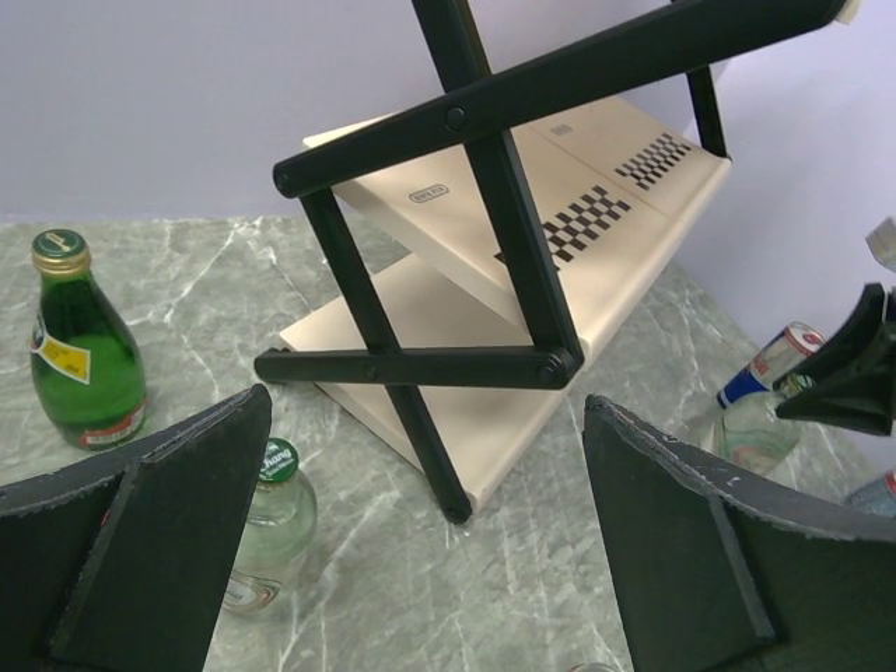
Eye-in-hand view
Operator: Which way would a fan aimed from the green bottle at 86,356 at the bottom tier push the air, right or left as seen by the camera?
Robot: right
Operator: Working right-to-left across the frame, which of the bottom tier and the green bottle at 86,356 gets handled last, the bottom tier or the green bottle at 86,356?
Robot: the green bottle
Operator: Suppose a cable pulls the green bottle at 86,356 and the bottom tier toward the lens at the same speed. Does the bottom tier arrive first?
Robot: no
